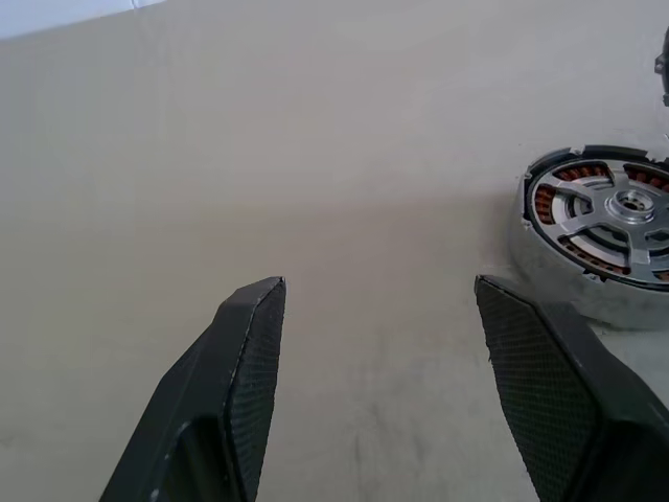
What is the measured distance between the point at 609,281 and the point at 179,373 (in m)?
0.165

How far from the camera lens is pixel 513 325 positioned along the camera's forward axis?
3.24 inches

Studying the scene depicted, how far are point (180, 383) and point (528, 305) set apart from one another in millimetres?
63

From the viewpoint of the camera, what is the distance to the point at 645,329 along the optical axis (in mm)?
172

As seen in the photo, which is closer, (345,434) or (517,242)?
(345,434)

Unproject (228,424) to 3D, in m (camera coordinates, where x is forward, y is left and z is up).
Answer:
(0.060, 0.015, -0.025)

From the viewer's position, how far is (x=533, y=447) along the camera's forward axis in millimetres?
74

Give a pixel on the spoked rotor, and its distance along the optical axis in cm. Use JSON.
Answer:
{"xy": [613, 214], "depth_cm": 18.4}

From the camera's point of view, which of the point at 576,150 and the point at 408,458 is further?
the point at 576,150

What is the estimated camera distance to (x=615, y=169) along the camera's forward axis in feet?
0.664

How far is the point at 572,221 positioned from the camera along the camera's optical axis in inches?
7.27

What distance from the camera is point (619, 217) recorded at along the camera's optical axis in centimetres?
18.3

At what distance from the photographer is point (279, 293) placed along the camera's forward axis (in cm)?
10.1

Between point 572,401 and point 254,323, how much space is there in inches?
2.11

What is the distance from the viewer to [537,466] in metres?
0.073

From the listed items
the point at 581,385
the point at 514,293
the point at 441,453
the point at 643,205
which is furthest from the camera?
the point at 643,205

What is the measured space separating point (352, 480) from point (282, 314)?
0.069 m

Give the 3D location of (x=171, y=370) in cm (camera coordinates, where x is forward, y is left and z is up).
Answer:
(6.8, 2.7, -1.9)
